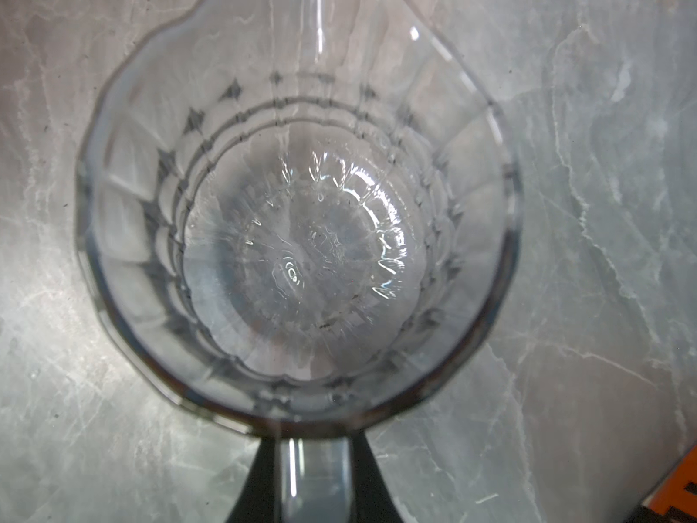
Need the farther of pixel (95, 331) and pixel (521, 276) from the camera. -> Pixel (521, 276).
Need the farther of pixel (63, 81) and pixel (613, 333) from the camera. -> Pixel (613, 333).
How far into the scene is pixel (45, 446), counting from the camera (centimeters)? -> 12.2 cm.
